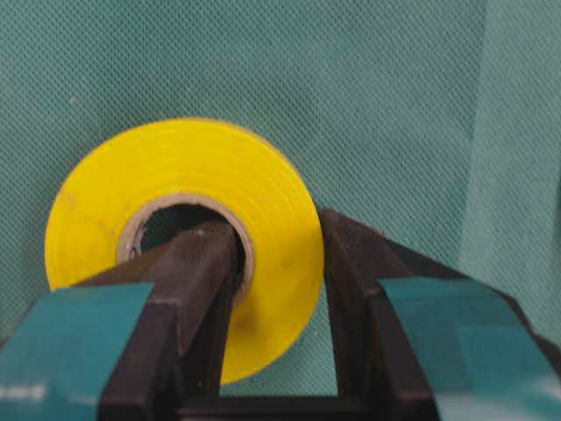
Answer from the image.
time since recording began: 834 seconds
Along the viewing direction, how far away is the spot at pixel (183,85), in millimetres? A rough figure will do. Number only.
150
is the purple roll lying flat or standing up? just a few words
the roll is yellow, not purple
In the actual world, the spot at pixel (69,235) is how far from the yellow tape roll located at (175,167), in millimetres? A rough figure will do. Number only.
29
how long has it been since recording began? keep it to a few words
834 seconds
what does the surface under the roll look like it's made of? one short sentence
it looks like it's made of woven fabric.
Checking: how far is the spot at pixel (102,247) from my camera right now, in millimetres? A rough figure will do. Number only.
127
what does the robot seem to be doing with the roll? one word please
grasping
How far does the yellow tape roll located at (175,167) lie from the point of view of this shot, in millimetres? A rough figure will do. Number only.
121
